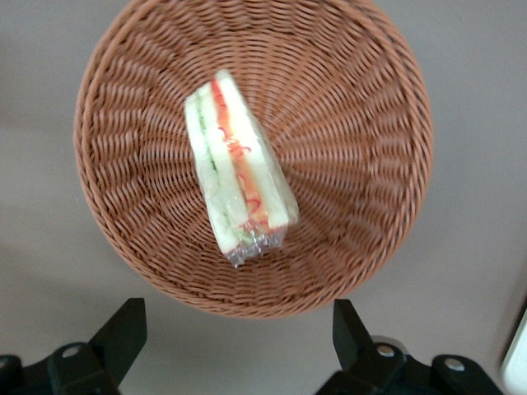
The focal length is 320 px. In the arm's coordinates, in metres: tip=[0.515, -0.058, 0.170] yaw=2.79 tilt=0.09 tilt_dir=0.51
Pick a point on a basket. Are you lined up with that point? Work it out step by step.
Basket: pixel (326, 73)
Going straight down, the gripper lands at: (262, 214)
Gap right in the picture ≈ 0.059 m
Gap up in the picture ≈ 0.133 m
Picture right, in the arm's axes = (cos(yaw), sin(yaw)) = (cos(2.79), sin(2.79)) = (-0.939, 0.344)
Picture up, in the arm's axes = (-sin(yaw), cos(yaw)) = (-0.344, -0.939)
Move = gap right × picture right + gap up × picture up = 0.059 × (-0.939, 0.344) + 0.133 × (-0.344, -0.939) = (-0.101, -0.105) m
Target = tip + move = (0.515, -0.058) + (-0.101, -0.105) = (0.414, -0.163) m
Distance to move = √((-0.101)² + (-0.105)²) = 0.146 m
Lined up (within 0.02 m)? 0.146 ≥ 0.02, so no
